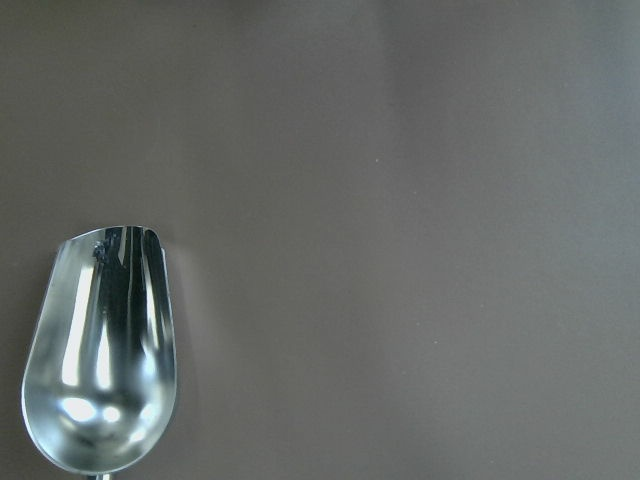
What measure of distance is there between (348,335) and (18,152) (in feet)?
0.84

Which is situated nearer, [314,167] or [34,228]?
[314,167]

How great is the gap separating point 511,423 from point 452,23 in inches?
9.94

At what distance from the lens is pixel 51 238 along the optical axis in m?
0.32

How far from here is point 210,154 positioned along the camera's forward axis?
0.30 metres

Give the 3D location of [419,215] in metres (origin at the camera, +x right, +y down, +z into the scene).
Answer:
(0.062, -0.015, 0.291)

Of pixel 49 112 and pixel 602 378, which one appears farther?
pixel 49 112

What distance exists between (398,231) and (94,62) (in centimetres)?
23.0

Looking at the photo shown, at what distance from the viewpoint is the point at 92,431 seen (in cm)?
30.2

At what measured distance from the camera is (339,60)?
0.29 meters

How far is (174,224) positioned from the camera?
1.009 feet

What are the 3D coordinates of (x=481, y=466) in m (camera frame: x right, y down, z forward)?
(0.103, 0.146, 0.295)

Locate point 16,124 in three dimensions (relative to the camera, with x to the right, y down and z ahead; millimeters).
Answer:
(-208, -78, 315)

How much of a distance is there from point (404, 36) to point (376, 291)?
16.0 cm

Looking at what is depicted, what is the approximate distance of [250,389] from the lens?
308 millimetres

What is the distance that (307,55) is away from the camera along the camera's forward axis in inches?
11.54

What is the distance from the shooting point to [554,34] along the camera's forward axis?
0.911ft

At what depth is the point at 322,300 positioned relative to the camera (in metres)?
0.30

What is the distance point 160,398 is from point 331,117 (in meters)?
0.22

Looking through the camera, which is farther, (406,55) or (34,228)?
(34,228)
